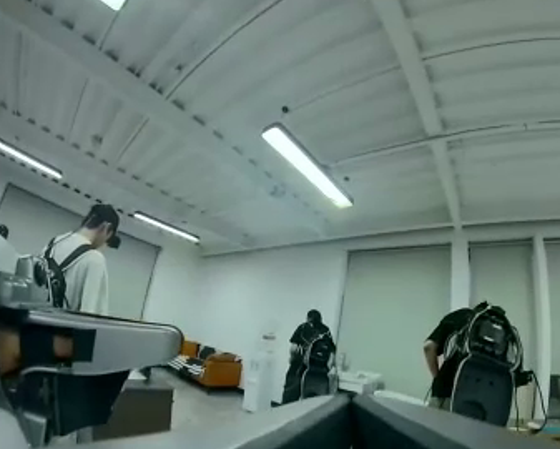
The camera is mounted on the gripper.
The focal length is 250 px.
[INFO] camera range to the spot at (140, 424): 1.1 metres
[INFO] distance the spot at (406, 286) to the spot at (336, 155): 1.9 metres
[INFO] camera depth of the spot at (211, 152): 2.6 metres
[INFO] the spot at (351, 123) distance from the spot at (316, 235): 2.2 metres
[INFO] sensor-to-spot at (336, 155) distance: 2.5 metres
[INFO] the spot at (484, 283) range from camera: 2.3 metres
